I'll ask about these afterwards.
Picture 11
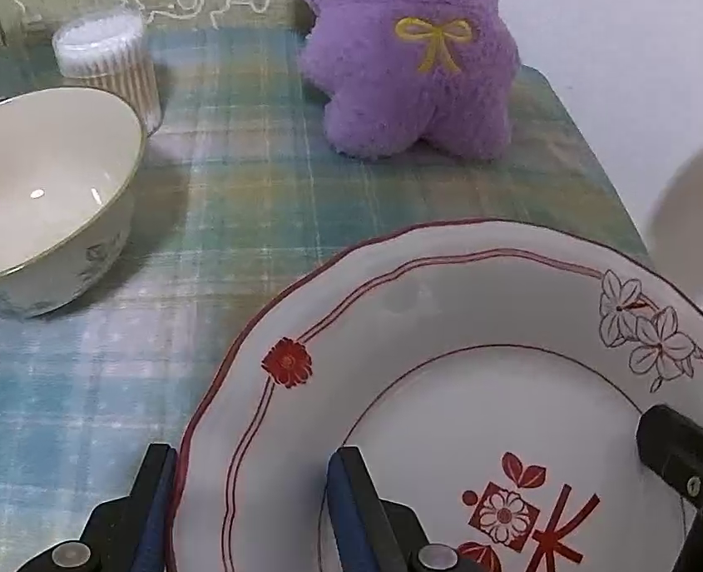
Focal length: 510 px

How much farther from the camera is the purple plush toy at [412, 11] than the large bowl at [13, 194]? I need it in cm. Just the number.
4.1
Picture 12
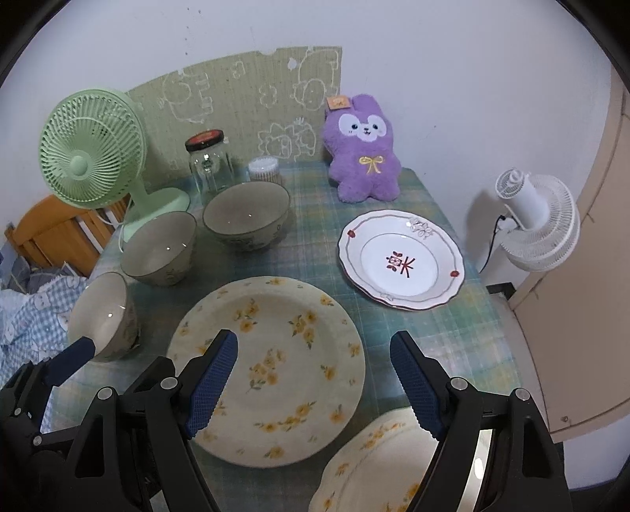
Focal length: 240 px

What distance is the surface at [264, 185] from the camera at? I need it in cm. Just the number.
35.2
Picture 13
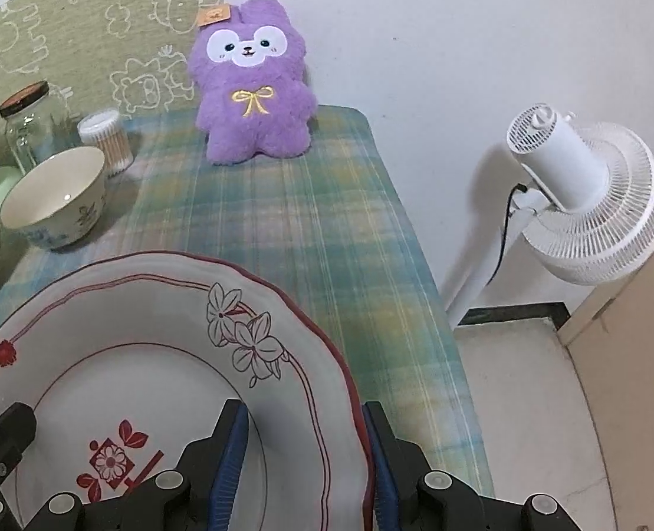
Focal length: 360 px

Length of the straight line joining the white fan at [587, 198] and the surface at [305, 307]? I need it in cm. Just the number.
45.2
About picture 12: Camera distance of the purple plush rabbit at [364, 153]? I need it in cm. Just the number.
37.6
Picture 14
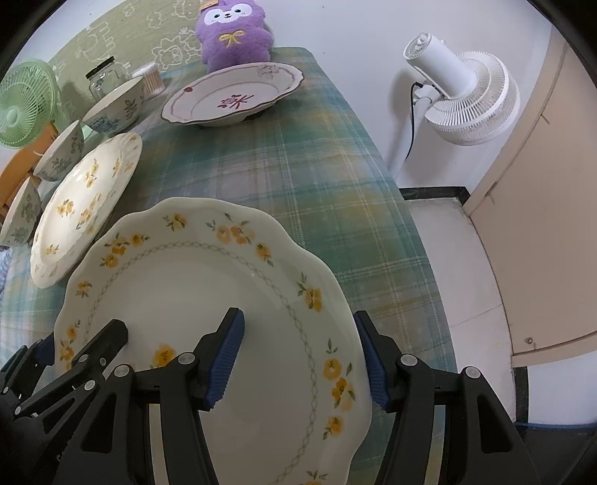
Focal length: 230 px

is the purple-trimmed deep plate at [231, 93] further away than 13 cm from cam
yes
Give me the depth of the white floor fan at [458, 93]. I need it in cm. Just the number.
30.4
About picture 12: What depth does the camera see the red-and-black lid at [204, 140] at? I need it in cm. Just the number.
33.2
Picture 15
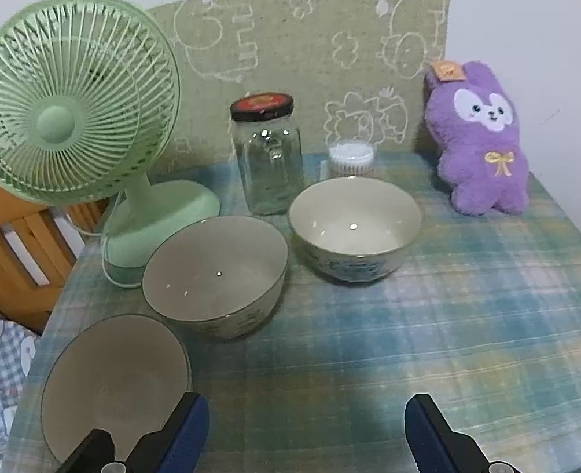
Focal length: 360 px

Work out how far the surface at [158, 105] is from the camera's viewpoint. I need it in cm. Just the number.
28.6
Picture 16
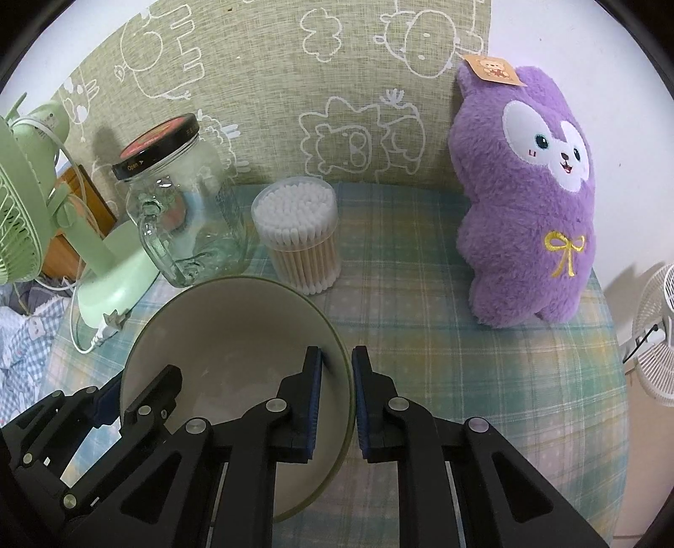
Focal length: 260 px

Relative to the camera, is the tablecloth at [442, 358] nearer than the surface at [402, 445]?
no
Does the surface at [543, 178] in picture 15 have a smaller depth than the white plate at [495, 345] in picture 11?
no
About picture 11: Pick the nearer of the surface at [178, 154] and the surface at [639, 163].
surface at [178, 154]
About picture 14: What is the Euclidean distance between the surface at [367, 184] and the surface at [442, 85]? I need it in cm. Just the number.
42.4
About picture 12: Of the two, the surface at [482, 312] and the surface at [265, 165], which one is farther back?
surface at [265, 165]
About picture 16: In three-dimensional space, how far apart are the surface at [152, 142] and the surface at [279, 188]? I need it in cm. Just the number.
9.6
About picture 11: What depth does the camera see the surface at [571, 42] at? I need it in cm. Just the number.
40.1
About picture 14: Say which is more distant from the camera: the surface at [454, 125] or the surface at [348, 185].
surface at [454, 125]
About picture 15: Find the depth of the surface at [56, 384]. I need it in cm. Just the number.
21.1
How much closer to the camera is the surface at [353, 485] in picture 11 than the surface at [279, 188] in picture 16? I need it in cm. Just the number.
6.7
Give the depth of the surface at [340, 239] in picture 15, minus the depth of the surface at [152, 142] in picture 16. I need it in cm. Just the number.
24.5
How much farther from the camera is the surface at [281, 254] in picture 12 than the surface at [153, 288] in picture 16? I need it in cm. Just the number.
12.2
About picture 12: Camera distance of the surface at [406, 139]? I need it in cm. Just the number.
47.3
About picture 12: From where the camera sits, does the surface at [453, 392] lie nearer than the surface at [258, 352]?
yes
